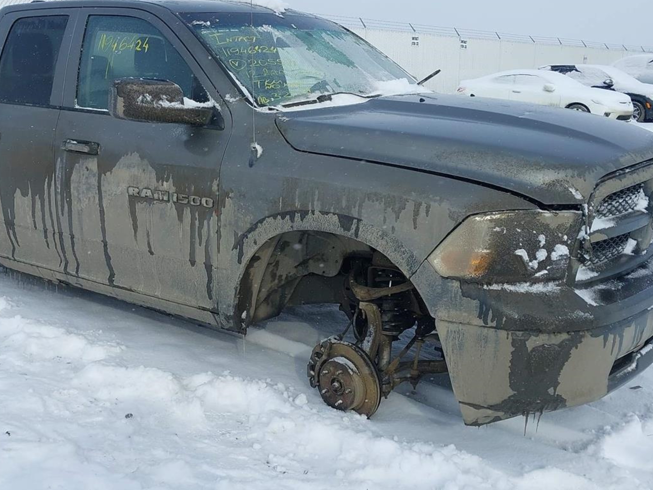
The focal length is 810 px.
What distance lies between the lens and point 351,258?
3.84 metres

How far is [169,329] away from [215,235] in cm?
114

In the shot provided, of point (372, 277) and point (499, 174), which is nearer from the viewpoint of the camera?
point (499, 174)

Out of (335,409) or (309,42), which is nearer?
(335,409)

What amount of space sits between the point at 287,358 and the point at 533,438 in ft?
4.36

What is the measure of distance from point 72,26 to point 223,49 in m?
1.06

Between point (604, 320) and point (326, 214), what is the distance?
1.13 metres

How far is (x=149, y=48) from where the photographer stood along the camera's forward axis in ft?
13.3

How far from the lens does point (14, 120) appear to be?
4499 mm

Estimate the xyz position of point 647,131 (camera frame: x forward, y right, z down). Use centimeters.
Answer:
(379, 144, -51)

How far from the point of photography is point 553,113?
12.6ft

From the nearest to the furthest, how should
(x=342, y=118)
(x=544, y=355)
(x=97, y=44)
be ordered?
(x=544, y=355), (x=342, y=118), (x=97, y=44)

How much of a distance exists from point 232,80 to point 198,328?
1.59m

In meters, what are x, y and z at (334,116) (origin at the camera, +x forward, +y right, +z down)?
(3.63, 0.03, -0.57)

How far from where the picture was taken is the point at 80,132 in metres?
4.18

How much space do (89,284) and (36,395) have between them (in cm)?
88

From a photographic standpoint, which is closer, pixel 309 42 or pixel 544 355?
pixel 544 355

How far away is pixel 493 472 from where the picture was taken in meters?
3.28

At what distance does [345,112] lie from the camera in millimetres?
3694

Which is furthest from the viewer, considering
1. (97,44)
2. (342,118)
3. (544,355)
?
(97,44)

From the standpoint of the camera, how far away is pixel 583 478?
3.26 metres

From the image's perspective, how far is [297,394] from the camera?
152 inches

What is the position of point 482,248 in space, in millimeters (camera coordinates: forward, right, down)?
(3009, 563, 14)
